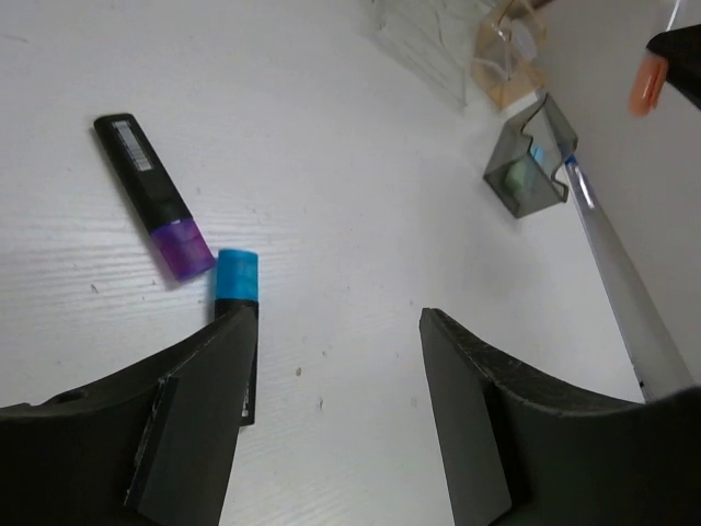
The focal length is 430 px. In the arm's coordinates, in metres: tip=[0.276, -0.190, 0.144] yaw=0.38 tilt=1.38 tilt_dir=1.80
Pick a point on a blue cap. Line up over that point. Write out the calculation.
Blue cap: pixel (237, 265)
Going straight down, the gripper lands at: (200, 377)
Error right in the image ≈ 0.006 m
Error up in the image ≈ 0.066 m
Image right, in the arm's axes = (cos(yaw), sin(yaw)) = (cos(0.38), sin(0.38)) = (0.929, 0.371)
Image up, in the arm's axes = (-sin(yaw), cos(yaw)) = (-0.371, 0.929)
Move = error right × image right + error up × image up = 0.006 × (0.929, 0.371) + 0.066 × (-0.371, 0.929) = (-0.019, 0.064) m
Goal = tip + move = (0.276, -0.190) + (-0.019, 0.064) = (0.257, -0.126) m
Distance to move = √((-0.019)² + 0.064²) = 0.067 m
Lined up to begin with (within 0.02 m)? 0.067 ≥ 0.02, so no
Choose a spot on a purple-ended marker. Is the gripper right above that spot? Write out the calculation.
Purple-ended marker: pixel (159, 205)
Going straight down, the gripper lands at: (200, 377)
Error right in the image ≈ -0.045 m
Error up in the image ≈ 0.090 m
Image right, in the arm's axes = (cos(yaw), sin(yaw)) = (cos(0.38), sin(0.38)) = (0.929, 0.371)
Image up, in the arm's axes = (-sin(yaw), cos(yaw)) = (-0.371, 0.929)
Move = error right × image right + error up × image up = -0.045 × (0.929, 0.371) + 0.090 × (-0.371, 0.929) = (-0.075, 0.067) m
Goal = tip + move = (0.276, -0.190) + (-0.075, 0.067) = (0.201, -0.123) m
Distance to move = √((-0.075)² + 0.067²) = 0.101 m
Lined up (within 0.02 m)? 0.101 ≥ 0.02, so no
